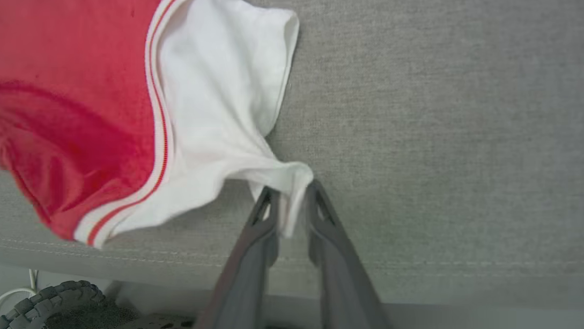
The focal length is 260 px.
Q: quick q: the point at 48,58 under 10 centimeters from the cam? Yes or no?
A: No.
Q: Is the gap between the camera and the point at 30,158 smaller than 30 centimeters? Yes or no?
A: Yes.
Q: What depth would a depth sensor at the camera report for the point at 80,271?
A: 16.8 centimeters.
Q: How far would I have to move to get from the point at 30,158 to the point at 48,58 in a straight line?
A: 6.5 centimeters.
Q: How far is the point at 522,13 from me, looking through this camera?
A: 12.0 centimeters.
